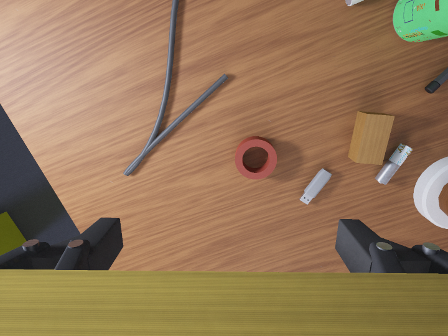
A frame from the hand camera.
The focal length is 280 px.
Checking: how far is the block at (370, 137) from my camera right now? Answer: 30.5 centimeters.
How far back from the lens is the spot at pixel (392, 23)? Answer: 29.2 centimeters.
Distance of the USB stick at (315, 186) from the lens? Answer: 34.2 centimeters.
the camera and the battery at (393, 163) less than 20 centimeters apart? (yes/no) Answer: No.
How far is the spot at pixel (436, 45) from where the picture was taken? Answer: 29.6 centimeters.
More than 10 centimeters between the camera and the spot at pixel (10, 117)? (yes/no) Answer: Yes.
